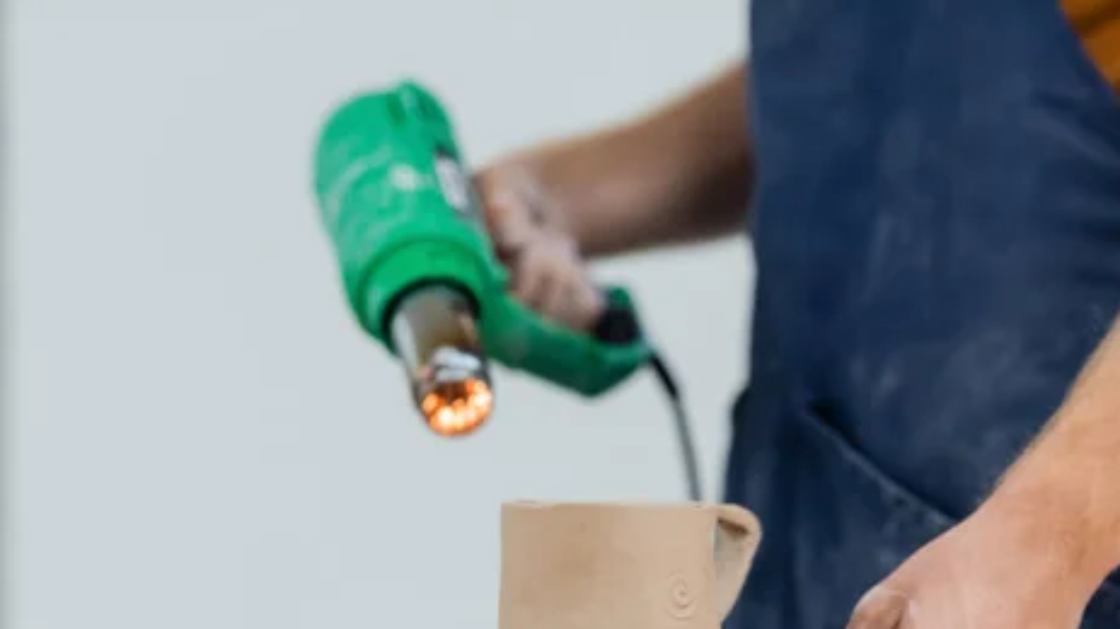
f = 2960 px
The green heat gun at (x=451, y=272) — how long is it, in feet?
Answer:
0.8
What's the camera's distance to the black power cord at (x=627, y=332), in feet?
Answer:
5.1
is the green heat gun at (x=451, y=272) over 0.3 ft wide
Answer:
No
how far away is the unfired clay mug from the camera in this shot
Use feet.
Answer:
3.4
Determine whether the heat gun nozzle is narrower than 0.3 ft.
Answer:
Yes
